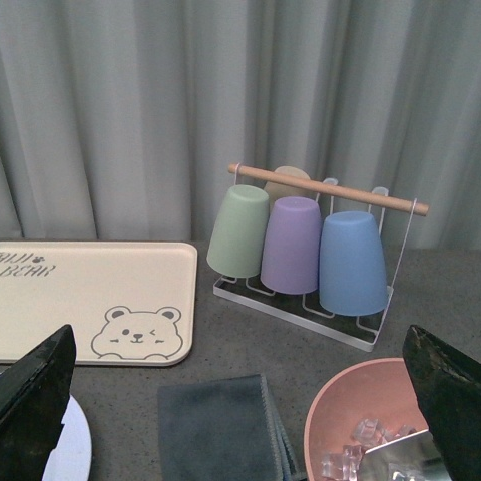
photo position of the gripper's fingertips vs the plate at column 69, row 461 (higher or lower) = Higher.
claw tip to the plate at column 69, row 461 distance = 328 mm.
